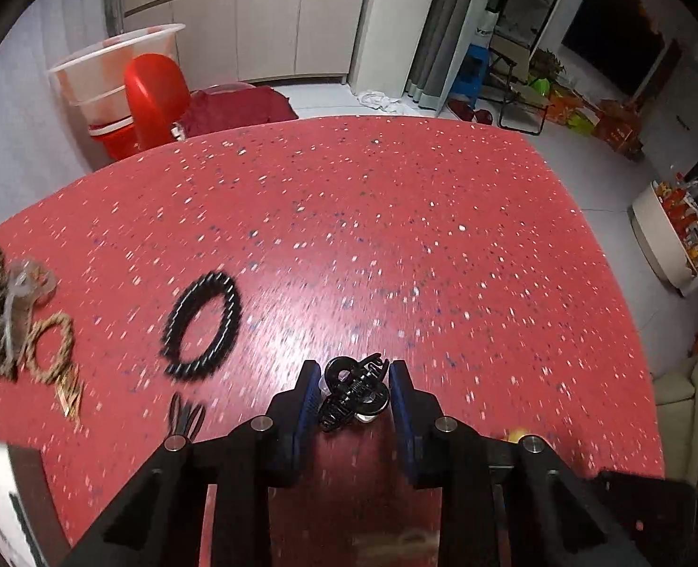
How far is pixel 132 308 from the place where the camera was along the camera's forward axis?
0.148 m

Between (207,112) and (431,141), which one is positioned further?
(207,112)

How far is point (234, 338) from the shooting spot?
151 mm

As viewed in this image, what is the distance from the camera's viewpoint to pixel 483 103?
1.531 metres

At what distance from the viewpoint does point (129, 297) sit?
0.495ft

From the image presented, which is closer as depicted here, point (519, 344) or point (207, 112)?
point (519, 344)

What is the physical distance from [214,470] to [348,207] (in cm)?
17.9

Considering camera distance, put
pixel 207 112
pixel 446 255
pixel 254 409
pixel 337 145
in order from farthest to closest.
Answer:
1. pixel 207 112
2. pixel 337 145
3. pixel 446 255
4. pixel 254 409

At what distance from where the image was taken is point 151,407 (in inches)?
4.91

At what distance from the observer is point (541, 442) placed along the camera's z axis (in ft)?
0.193

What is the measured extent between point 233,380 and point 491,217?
0.226 m

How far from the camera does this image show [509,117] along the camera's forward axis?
4.970 ft

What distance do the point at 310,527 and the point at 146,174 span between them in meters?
0.286

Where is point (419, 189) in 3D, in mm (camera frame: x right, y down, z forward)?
(56, -76, 223)

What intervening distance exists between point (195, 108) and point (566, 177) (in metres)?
1.884

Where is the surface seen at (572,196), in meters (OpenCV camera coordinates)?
(1.266, -0.511, 1.251)

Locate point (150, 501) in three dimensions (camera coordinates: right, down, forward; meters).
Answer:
(-0.048, 0.051, 0.042)

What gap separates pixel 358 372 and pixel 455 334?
0.085 metres

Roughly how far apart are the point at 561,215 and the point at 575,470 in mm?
250

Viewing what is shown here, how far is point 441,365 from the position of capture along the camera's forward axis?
0.160m

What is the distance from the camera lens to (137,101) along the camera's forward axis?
1.195ft

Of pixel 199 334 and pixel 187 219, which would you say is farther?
pixel 187 219

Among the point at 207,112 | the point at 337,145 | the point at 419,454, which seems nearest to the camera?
the point at 419,454
